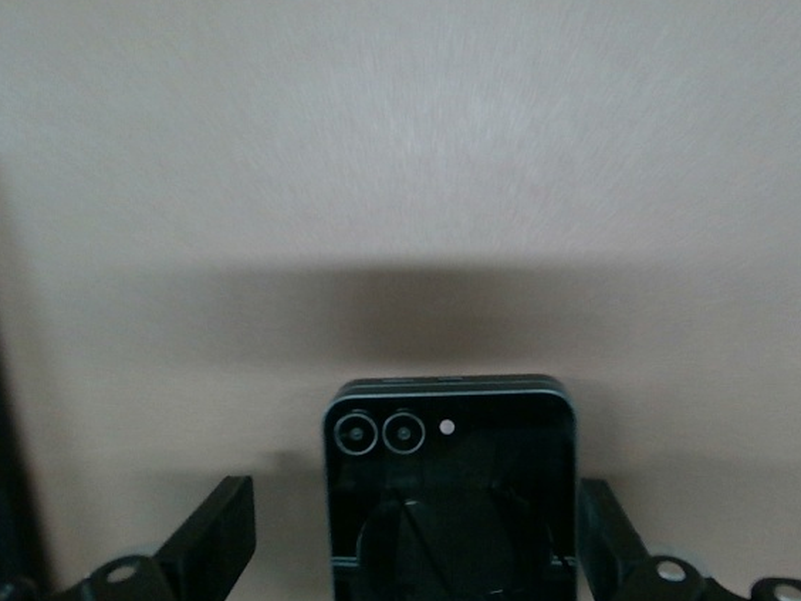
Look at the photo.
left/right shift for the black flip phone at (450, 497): right: 1 cm
